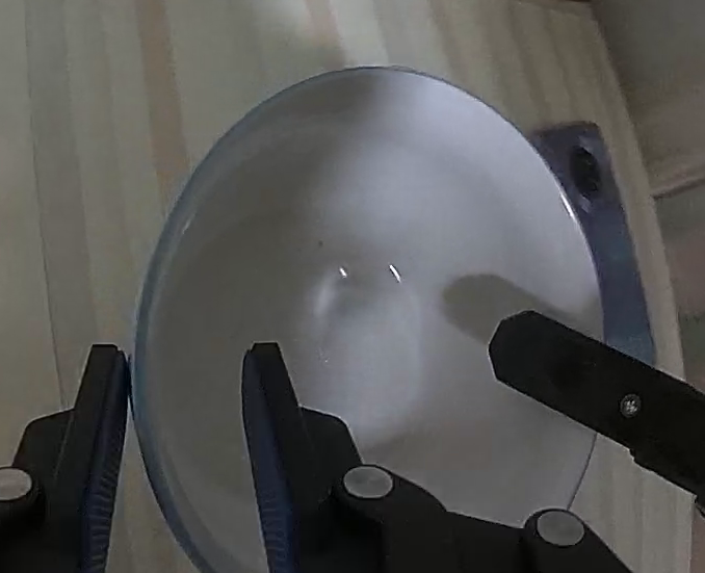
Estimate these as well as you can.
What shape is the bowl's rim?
Round.

In this photo, does the blue-rimmed bowl at [369, 280] lie less than 10 centimetres from the point the shot was taken from?
no

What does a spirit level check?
It checks whether a surface is level or upright.

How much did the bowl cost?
Can't tell from the photo.

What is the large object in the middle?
A white bowl.

